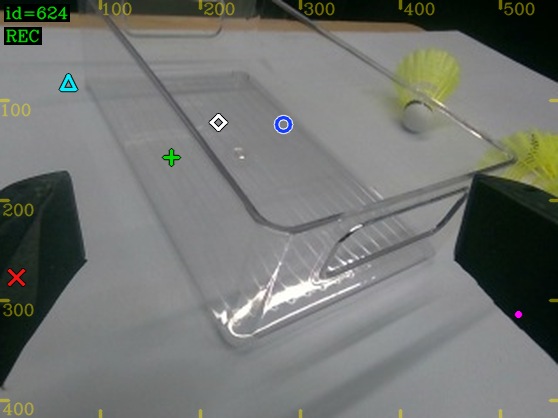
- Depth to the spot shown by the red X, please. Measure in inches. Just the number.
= 2.4
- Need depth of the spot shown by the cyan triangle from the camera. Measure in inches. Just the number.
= 11.5
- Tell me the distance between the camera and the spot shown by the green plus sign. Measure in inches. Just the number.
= 10.0
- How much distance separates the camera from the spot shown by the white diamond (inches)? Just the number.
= 11.8
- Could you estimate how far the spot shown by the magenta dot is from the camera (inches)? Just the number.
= 3.1
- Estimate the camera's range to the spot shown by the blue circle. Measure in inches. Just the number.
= 12.8
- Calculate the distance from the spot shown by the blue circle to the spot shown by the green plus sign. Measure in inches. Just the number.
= 4.3
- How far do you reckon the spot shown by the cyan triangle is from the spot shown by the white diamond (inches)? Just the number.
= 4.9
